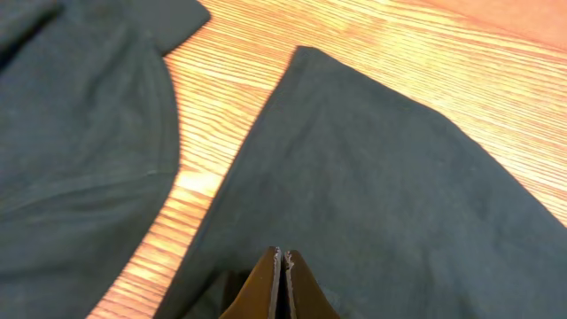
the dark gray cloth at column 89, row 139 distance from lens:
20.2 cm
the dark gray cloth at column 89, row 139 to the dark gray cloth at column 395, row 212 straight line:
22.9 cm
